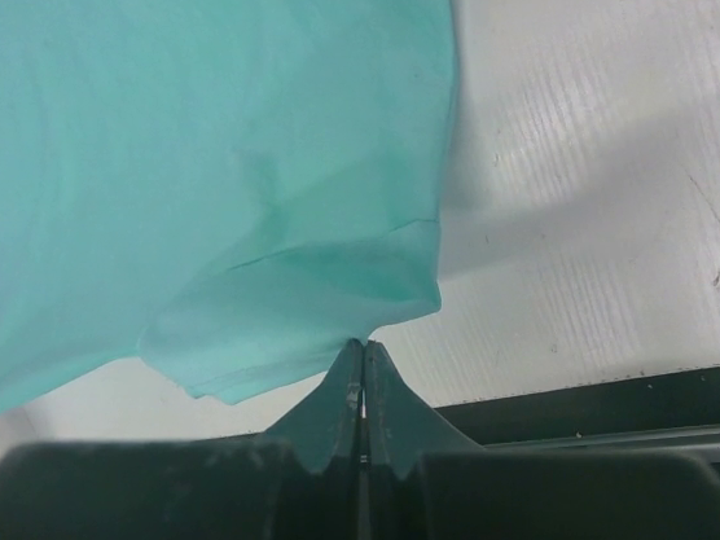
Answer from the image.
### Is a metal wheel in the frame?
no

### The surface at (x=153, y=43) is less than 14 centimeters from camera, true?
no

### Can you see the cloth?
yes

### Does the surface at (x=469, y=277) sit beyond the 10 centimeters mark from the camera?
yes

